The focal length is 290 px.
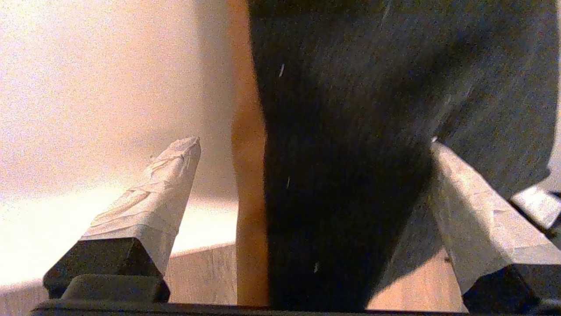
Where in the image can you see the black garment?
[350,153]

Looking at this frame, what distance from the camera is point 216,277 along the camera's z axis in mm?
714

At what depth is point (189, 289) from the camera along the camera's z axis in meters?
0.66
